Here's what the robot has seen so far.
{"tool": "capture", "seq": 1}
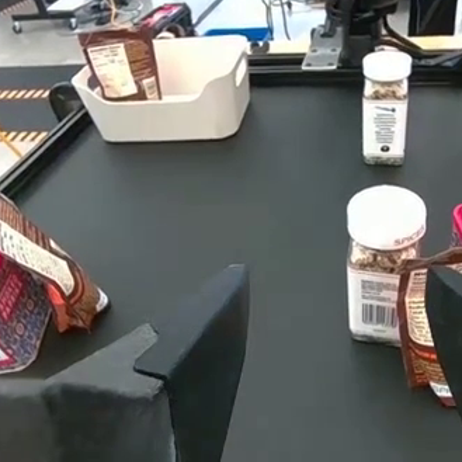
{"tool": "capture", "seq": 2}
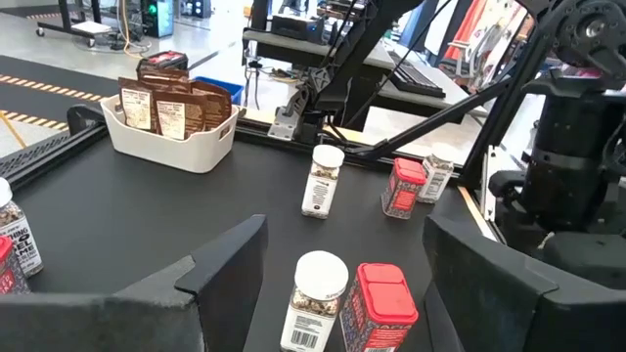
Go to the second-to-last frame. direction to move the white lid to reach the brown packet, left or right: left
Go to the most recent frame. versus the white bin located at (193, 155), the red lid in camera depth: closer
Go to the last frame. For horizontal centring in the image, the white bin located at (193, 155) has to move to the right.
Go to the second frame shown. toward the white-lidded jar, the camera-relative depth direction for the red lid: farther
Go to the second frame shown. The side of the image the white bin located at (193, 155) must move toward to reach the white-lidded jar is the right.
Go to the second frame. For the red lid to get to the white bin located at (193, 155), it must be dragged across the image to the left.
